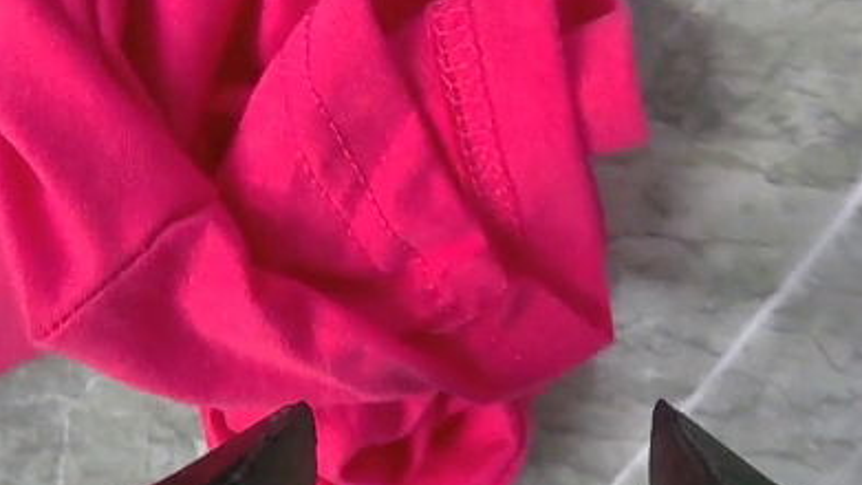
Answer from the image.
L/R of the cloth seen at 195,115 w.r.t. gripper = left
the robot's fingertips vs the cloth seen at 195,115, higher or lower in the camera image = lower
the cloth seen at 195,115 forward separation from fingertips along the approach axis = 4.4 cm
